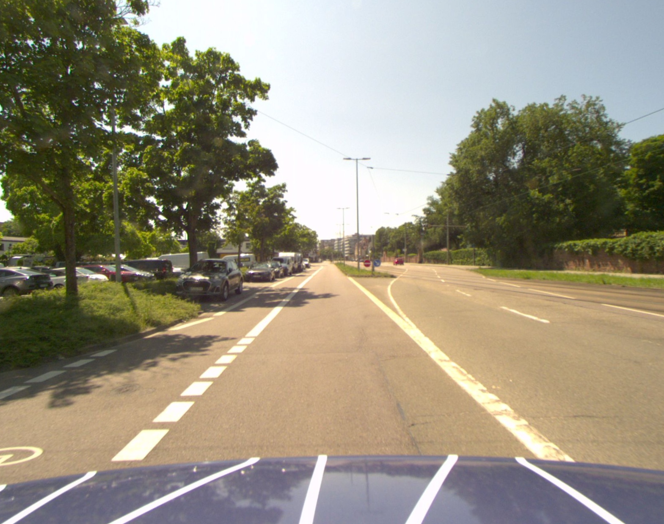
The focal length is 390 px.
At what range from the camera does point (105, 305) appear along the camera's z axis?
10.1 m

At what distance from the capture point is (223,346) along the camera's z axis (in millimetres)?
7654

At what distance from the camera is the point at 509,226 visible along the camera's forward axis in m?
38.0

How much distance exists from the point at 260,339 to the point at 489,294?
11091mm

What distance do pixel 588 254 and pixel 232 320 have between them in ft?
99.8

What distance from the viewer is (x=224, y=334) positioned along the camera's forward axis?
889 centimetres

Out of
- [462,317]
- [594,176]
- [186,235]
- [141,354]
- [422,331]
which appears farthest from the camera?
[594,176]

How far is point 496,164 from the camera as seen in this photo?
4256cm

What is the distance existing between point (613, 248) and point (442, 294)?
19766mm

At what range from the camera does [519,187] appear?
146ft

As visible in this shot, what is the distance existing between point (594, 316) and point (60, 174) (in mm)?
14179

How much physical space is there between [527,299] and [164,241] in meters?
69.2

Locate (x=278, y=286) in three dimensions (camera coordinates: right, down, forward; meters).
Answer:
(-3.23, 1.51, 22.84)

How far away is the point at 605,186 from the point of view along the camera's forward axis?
3529 centimetres

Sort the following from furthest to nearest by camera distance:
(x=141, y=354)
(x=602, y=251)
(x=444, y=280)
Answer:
(x=602, y=251), (x=444, y=280), (x=141, y=354)

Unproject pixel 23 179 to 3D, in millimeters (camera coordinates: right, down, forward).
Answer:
(-6875, -1827, 8414)

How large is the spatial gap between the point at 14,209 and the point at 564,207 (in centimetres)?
5426

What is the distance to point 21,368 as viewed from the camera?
601 centimetres

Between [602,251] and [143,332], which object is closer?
[143,332]

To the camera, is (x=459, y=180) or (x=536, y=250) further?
(x=459, y=180)

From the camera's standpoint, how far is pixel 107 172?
16215 mm

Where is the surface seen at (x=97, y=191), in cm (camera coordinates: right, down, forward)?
(-1128, -336, 1816)

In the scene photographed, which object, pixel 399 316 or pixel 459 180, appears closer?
pixel 399 316
